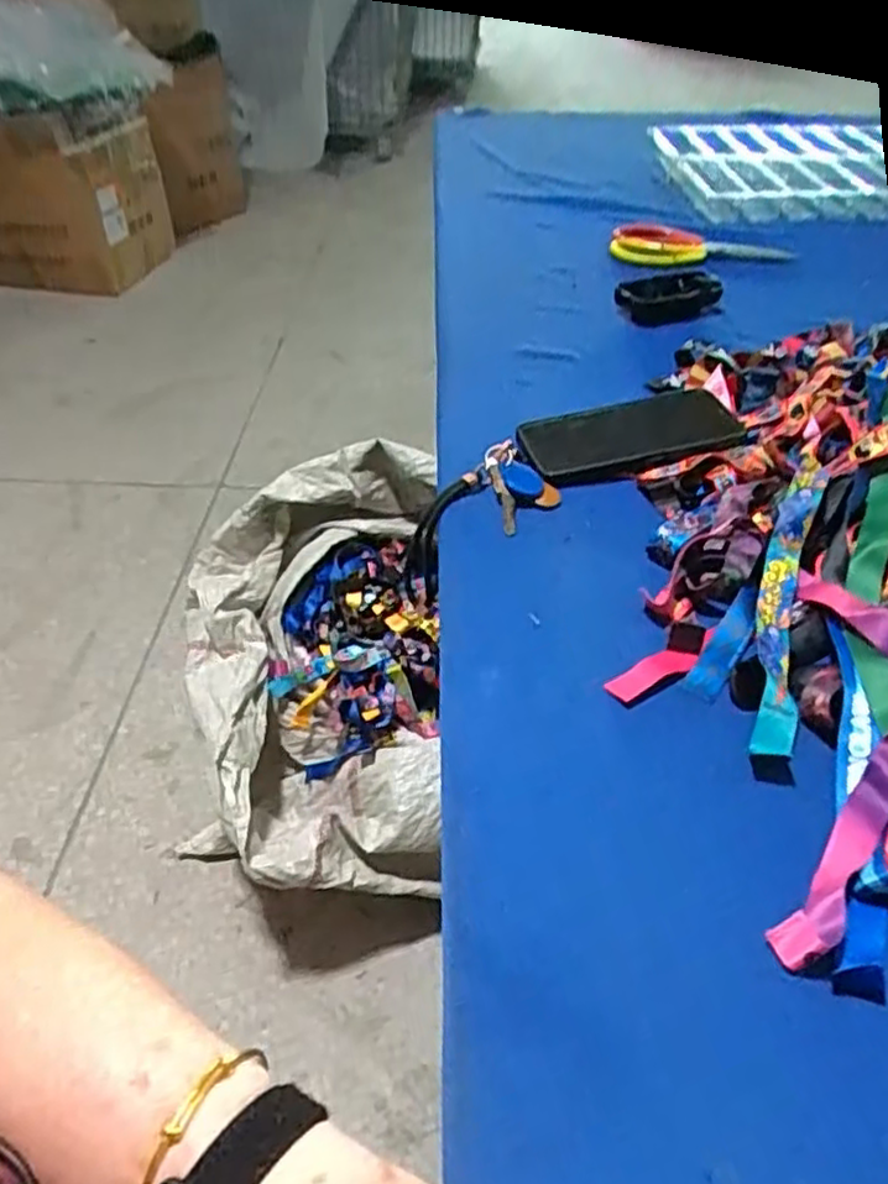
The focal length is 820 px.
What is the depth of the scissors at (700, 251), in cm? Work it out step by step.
Opposite edges: (610, 239), (789, 261)
Real size across the view ≈ 21.7 cm
Size in the image = √((789 - 610)² + (261 - 239)²) = 180 px
Distance from the camera = focal length × real size / size in the image = 820 × 21.7 / 180 = 98.9 cm
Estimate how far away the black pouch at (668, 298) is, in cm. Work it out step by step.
Opposite edges: (616, 306), (722, 287)
Real size across the view ≈ 11.0 cm
Size in the image = √((722 - 616)² + (306 - 287)²) = 108 px
Distance from the camera = focal length × real size / size in the image = 820 × 11.0 / 108 = 83.5 cm
